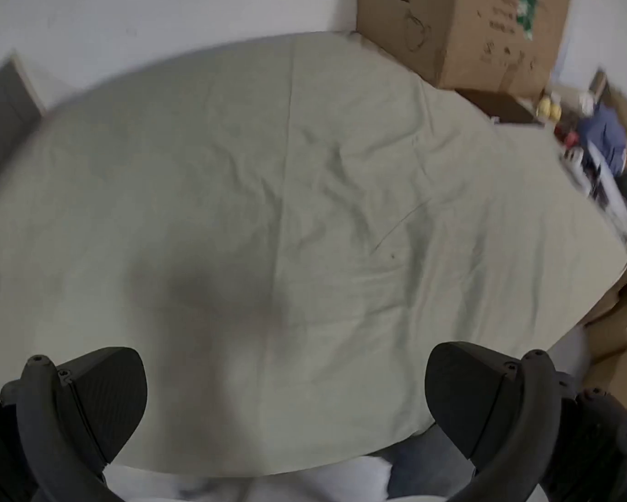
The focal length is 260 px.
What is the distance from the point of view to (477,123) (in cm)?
46.5

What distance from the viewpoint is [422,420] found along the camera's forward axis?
0.212 metres

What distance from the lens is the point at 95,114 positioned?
49.2 centimetres

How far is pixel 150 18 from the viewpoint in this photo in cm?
56.3

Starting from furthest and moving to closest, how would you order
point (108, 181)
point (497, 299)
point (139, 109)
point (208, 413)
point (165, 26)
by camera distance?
1. point (165, 26)
2. point (139, 109)
3. point (108, 181)
4. point (497, 299)
5. point (208, 413)

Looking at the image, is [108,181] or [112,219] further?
[108,181]

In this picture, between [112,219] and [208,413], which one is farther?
[112,219]

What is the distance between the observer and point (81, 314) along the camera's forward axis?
0.766 feet

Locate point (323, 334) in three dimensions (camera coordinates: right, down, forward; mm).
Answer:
(10, 83, 253)

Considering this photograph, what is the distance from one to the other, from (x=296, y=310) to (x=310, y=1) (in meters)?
1.101

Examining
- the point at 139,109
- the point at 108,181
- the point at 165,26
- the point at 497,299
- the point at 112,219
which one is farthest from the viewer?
the point at 165,26

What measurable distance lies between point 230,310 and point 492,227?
367mm

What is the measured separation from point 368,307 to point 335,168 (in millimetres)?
204

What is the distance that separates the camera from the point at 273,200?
13.08 inches

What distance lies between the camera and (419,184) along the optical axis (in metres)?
0.359

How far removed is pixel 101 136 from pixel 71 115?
0.362 meters

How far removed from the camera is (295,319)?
10.21 inches

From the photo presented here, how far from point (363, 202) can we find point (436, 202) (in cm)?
10.9

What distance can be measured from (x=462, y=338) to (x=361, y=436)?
5.76 inches

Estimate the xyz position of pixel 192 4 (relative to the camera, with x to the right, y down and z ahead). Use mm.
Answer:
(-427, -893, 580)

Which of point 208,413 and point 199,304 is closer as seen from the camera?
point 208,413

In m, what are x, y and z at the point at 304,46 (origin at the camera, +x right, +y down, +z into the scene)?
(-0.015, -0.669, 0.678)

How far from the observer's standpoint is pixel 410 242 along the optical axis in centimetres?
30.8
